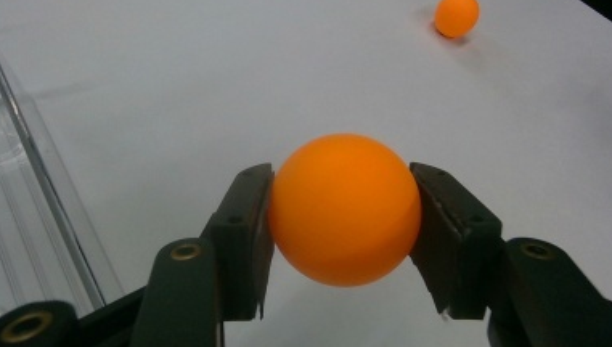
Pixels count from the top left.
What's the z-distance of the loose ball near column 456, row 15 from the camera?
From the lens, the loose ball near column 456, row 15 is about 31.8cm away.

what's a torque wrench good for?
it lets you tighten a bolt to a set torque so it isn't too loose or too tight.

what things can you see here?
two orange balls, dark gripper fingers, a clear plastic container

Is the held ball near column 344, row 209 nearer the camera than the point at column 538, row 52, or is it the reverse?
The held ball near column 344, row 209 and the point at column 538, row 52 differ in depth, and the closer of them is the held ball near column 344, row 209.

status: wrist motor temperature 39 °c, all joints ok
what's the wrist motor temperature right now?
the wrist motor is at 39 °c.

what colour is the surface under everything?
it's a pale grey.

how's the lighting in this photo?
soft and a bit dim

